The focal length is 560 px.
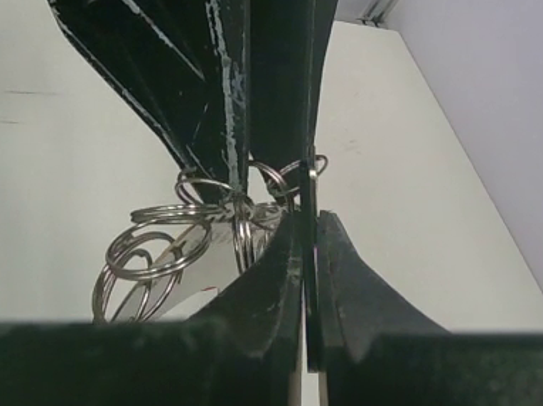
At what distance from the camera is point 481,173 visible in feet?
2.777

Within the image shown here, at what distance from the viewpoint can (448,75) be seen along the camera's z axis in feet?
2.923

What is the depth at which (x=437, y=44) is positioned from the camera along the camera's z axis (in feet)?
2.983

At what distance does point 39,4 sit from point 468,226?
63.0 cm

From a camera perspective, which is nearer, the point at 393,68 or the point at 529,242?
the point at 529,242

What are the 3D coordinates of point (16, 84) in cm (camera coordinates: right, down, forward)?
(-26.7, -12.6, 59.5)

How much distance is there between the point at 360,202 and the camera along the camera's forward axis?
2.340 ft

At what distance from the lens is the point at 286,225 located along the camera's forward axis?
0.134 m

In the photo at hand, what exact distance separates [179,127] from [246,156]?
2.4 centimetres

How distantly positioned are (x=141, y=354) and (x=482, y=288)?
0.749m

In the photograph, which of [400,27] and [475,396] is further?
[400,27]

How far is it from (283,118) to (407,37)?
885 millimetres

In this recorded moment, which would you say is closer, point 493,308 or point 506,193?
point 493,308

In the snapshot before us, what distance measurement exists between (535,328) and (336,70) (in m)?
0.468

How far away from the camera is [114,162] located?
0.593 m

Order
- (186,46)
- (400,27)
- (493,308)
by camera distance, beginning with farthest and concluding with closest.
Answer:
(400,27)
(493,308)
(186,46)

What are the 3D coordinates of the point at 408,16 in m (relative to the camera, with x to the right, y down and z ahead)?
(0.248, -0.338, 0.964)

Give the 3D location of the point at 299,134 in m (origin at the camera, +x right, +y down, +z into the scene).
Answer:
(0.008, -0.021, 0.163)

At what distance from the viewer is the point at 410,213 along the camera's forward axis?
74.1 centimetres

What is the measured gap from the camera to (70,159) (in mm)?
574

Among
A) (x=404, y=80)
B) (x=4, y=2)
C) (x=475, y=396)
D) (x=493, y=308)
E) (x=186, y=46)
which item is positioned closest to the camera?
(x=475, y=396)

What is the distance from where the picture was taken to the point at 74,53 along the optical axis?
650mm

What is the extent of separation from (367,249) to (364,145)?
173 millimetres
